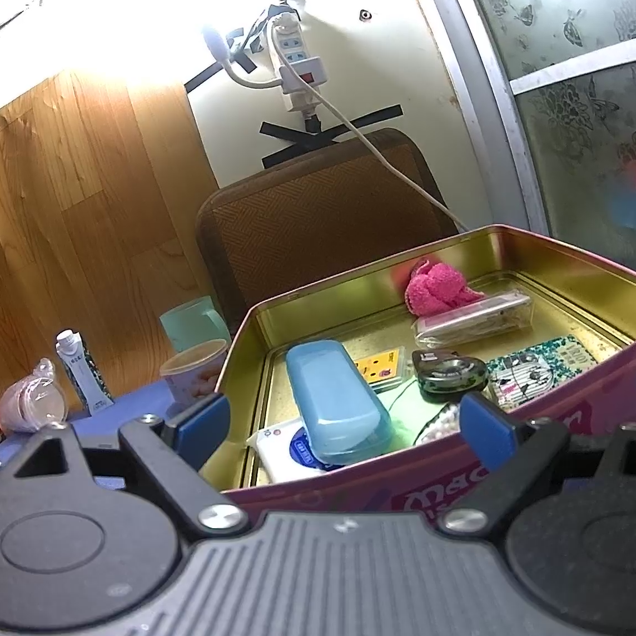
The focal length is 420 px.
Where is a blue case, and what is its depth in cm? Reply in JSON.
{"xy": [347, 421], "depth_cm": 23.3}
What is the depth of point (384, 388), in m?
0.32
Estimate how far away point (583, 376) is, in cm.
16.3
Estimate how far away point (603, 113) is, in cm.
37.6
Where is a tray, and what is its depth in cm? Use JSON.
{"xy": [625, 318], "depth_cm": 25.6}
